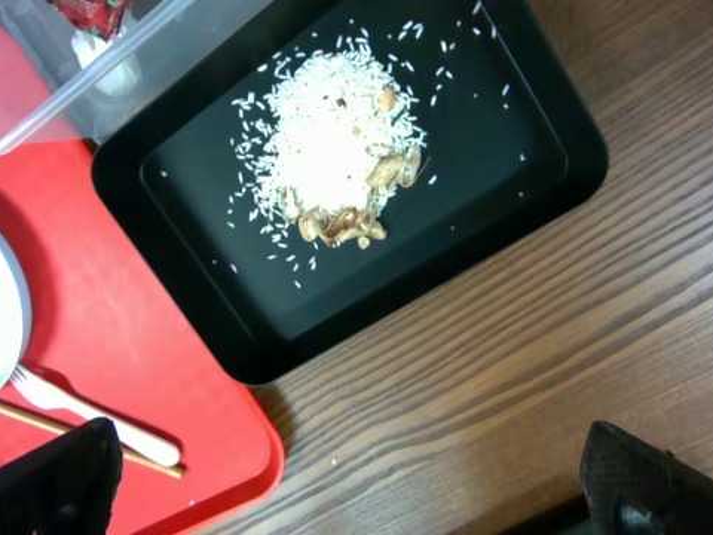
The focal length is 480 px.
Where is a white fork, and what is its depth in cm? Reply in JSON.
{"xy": [46, 396], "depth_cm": 39.0}
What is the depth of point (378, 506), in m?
0.38
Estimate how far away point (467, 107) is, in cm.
29.7
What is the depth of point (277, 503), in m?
0.39
